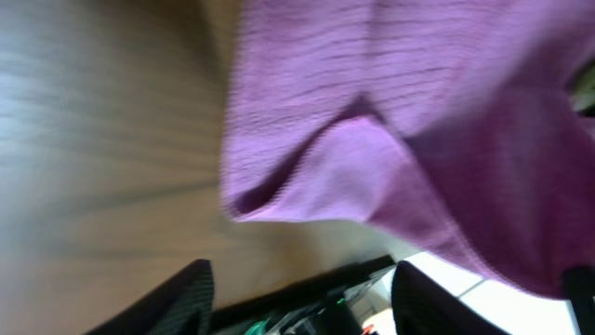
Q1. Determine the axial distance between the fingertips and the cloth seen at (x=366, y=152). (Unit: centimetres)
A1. 10.3 centimeters.

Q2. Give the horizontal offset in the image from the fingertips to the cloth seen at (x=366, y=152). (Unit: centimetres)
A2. Right 4.2 centimeters.

